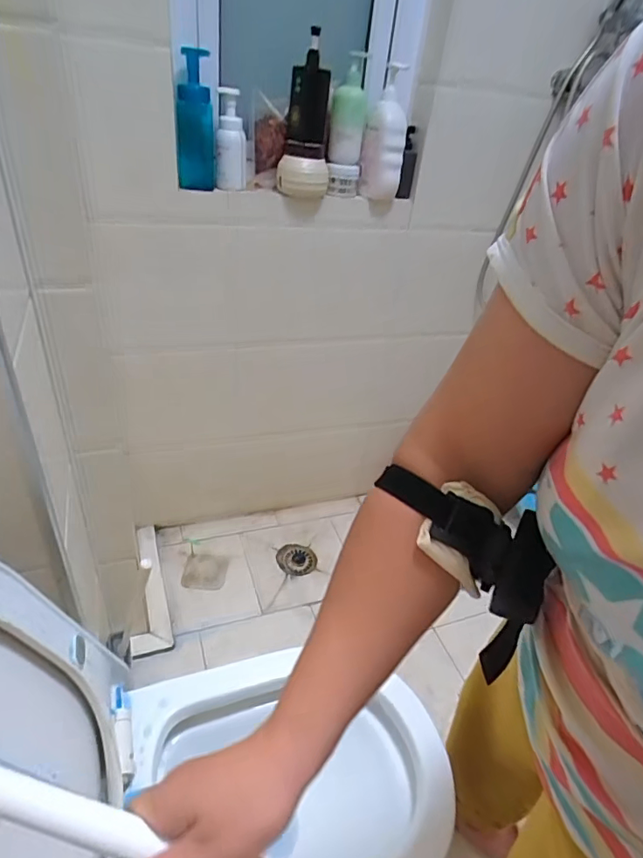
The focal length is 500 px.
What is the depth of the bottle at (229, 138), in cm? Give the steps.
Edge pixels: (231, 87), (231, 190)
True span: about 22.3 cm
Span in the image = 190 - 87 = 103 px
Depth = focal length * true span / span in the image = 500 * 22.3 / 103 = 108.3 cm
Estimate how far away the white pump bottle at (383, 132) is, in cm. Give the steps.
Edge pixels: (396, 62), (373, 203)
True span: about 32.9 cm
Span in the image = sqrt((396 - 373)^2 + (203 - 62)^2) = 143 px
Depth = focal length * true span / span in the image = 500 * 32.9 / 143 = 115.0 cm
